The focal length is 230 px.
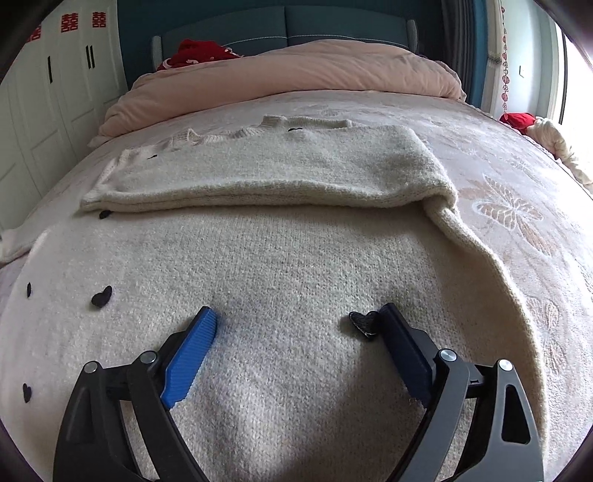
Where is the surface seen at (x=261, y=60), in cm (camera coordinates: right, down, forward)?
(-13.0, -66.2, 60.1)

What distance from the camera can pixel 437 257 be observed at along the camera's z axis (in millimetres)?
118

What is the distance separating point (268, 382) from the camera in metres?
0.077

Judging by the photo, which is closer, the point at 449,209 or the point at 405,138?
the point at 449,209

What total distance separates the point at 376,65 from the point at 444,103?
33.6 centimetres

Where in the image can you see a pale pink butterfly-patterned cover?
(511, 207)

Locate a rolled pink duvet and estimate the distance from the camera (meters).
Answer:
(296, 70), 0.631 meters

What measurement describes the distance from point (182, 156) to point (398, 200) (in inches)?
10.11

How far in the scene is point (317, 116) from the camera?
1.232ft

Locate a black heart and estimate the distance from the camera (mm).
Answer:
(365,321), 93 mm

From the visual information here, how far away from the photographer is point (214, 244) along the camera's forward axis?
5.24 inches

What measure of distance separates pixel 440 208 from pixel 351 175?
0.078 m

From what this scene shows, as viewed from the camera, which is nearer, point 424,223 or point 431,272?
point 431,272

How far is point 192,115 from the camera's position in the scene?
1.869 feet

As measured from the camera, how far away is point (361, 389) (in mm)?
75

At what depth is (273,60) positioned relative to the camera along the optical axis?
24.00 inches

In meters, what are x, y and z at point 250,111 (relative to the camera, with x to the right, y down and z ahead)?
(-0.110, -0.319, 0.458)

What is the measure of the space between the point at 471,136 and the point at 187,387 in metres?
0.596

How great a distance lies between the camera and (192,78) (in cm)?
56.7

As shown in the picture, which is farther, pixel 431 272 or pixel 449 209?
pixel 449 209

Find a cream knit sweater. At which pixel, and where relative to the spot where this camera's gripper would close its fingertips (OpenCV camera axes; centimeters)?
[296,259], offset (-0.2, -3.1, -0.8)
